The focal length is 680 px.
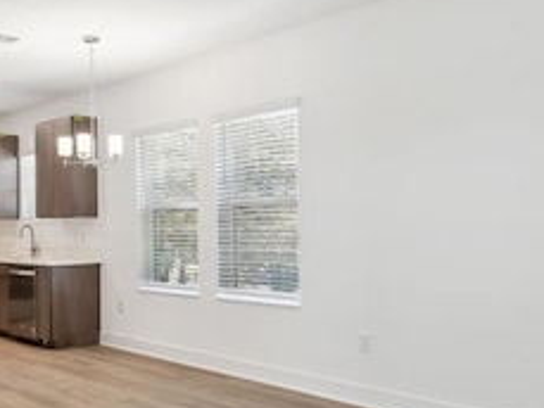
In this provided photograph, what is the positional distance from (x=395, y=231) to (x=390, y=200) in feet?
0.67

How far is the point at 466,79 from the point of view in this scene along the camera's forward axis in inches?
170

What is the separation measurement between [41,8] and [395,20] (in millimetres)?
2284

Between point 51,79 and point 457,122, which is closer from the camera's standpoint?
point 457,122

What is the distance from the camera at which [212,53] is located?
5751 mm

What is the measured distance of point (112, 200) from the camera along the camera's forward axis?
264 inches

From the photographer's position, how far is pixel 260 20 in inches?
195

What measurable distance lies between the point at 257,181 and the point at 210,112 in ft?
2.54

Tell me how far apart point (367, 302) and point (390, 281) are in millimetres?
231

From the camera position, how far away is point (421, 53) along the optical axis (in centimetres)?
453

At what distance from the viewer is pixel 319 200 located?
5004 mm

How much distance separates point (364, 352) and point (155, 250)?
96.7 inches

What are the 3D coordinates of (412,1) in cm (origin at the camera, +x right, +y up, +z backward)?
(82, 125, -457)

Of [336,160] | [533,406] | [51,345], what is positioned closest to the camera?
[533,406]

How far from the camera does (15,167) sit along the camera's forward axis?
26.0 feet

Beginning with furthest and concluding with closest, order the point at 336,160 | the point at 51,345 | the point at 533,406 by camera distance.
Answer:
the point at 51,345
the point at 336,160
the point at 533,406

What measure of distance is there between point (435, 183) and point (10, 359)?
154 inches

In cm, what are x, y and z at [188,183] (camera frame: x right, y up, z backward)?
(-77, 17, -605)

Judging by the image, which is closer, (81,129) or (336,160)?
(336,160)

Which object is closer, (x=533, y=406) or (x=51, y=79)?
(x=533, y=406)

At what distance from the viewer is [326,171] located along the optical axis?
4.98m

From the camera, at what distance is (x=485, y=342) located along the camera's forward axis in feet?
13.8

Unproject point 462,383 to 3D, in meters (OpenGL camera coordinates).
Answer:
(1.09, -1.08, -4.28)
